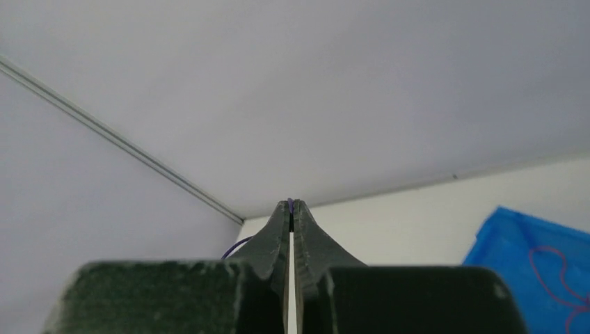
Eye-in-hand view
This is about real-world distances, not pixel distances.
Q: What is the distance between the spot at 114,268 and the spot at 347,318, measured point to point?
A: 2.6cm
Q: Of the spot at 347,318 and the spot at 138,138, which sits deeper in the scene?
A: I think the spot at 138,138.
Q: Can you see whether the spot at 221,112 or the spot at 95,208 is farther from the camera?
A: I'd go with the spot at 95,208.
Q: Please report the distance between the lens and the spot at 114,268.
A: The depth is 3.3cm.
Q: I need the actual distance from the spot at 205,161 to the spot at 221,112, not the on-screen one.
A: Roughly 25.6cm.
Q: the depth at the spot at 205,161?
A: About 94.1cm from the camera.
Q: What distance is the spot at 133,229 from the camera at?
A: The depth is 95.2cm.
